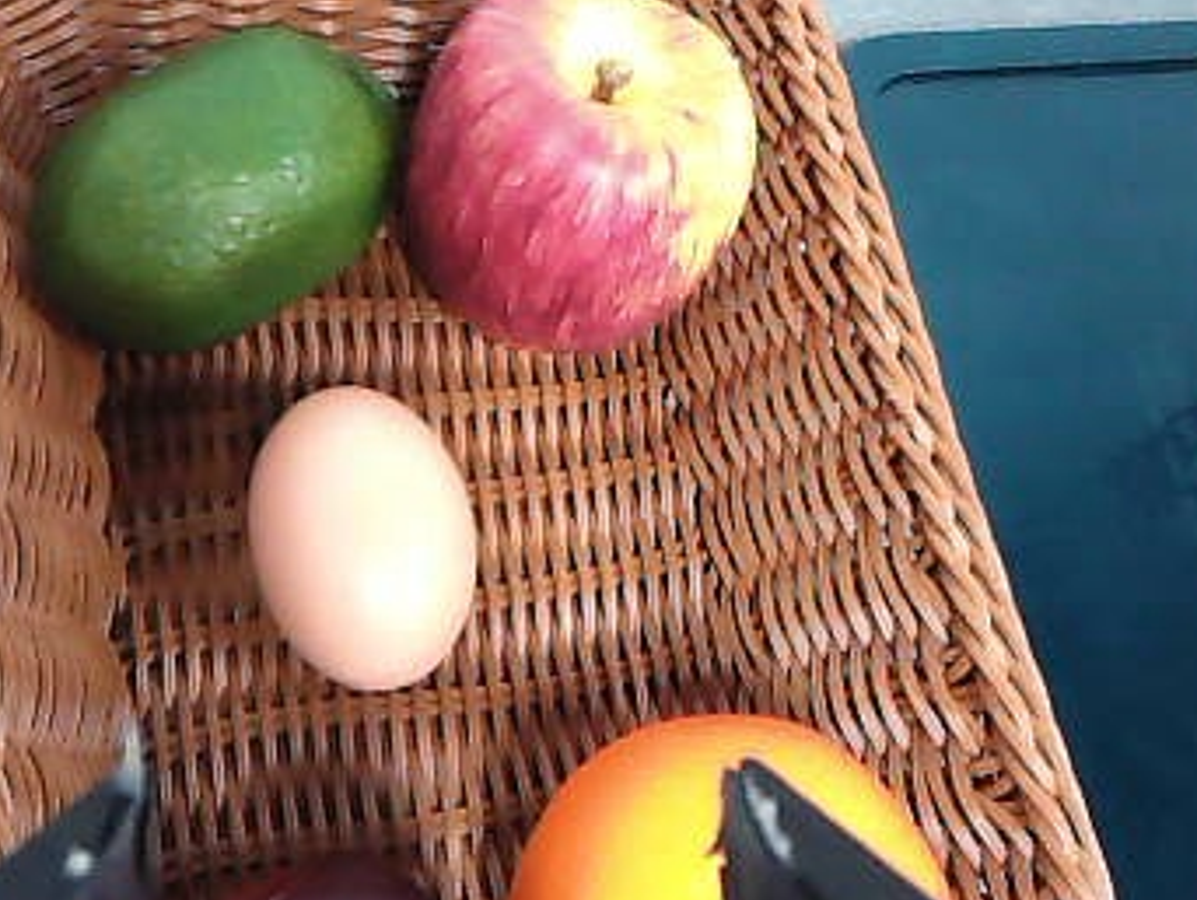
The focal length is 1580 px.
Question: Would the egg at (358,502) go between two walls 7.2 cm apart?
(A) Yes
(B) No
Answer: (A)

